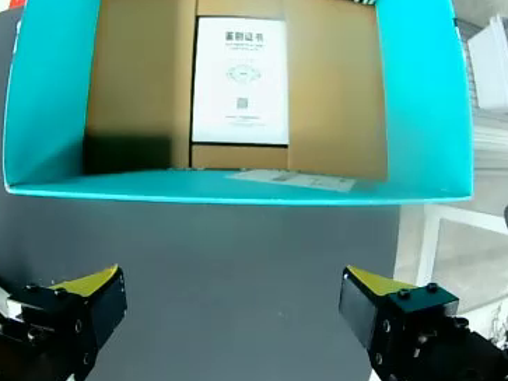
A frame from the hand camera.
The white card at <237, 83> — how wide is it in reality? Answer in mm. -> about 114 millimeters
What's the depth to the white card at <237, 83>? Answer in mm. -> about 347 millimeters
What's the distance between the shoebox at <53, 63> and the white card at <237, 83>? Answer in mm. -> about 213 millimeters
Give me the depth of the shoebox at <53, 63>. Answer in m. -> about 0.251 meters
